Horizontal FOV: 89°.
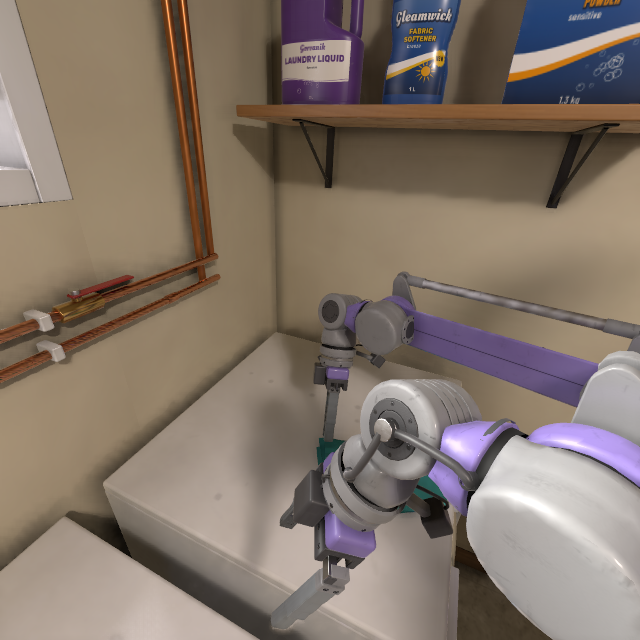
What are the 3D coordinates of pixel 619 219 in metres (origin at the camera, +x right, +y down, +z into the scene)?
(0.603, -0.202, 0.652)

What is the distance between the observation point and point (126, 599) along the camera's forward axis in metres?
0.420

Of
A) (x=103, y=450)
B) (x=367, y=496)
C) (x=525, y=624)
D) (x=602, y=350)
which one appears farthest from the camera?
(x=525, y=624)

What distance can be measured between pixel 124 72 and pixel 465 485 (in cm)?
66.1

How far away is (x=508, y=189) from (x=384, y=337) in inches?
18.89

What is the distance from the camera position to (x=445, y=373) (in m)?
0.944

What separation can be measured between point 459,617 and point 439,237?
125.7cm

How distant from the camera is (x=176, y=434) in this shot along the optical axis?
2.171 feet

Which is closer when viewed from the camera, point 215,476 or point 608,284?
point 215,476

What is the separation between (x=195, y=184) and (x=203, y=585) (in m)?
0.744

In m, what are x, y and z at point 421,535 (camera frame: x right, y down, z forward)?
(0.159, 0.337, 0.507)

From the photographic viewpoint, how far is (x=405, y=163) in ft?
2.500

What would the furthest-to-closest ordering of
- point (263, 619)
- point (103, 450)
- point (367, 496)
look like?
point (103, 450) > point (263, 619) > point (367, 496)

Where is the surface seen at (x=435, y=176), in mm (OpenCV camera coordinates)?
(267, -332, 749)

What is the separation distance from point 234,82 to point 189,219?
1.028ft

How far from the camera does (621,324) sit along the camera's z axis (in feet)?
1.246

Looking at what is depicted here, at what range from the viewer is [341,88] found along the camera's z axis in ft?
2.033

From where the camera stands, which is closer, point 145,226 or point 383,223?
point 145,226

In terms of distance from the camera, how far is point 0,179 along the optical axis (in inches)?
14.97

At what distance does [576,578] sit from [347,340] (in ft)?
1.530

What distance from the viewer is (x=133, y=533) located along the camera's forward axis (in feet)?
1.978

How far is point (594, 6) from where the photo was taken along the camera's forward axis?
1.476 ft
